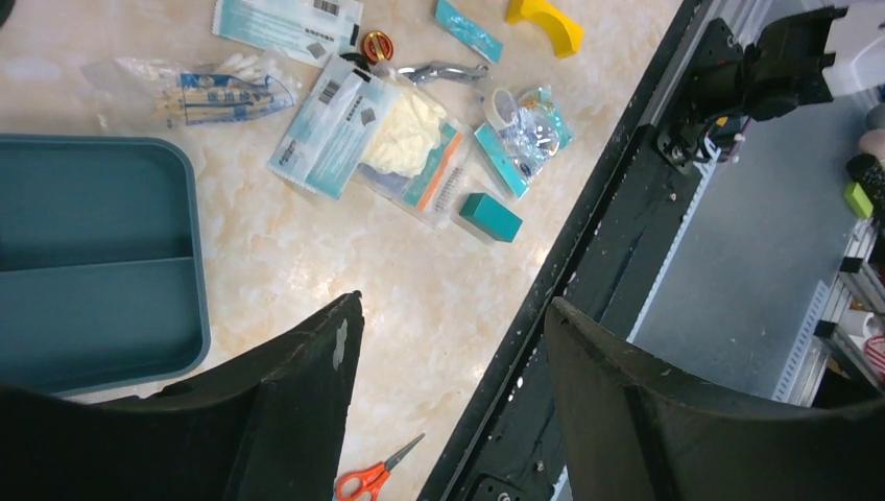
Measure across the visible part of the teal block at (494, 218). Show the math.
Real span ≈ 5.7 cm
Endpoints: (467, 199), (516, 235)
Span in the image = √((516 - 467)² + (235 - 199)²) = 61 px
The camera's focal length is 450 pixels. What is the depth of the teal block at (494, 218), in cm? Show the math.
Distance from the camera = focal length × real span / span in the image = 450 × 5.7 / 61 = 42.0 cm
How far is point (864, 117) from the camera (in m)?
0.763
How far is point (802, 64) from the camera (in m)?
0.417
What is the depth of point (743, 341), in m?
0.648
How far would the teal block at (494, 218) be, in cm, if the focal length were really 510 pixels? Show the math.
Distance from the camera = focal length × real span / span in the image = 510 × 5.7 / 61 = 47.7 cm
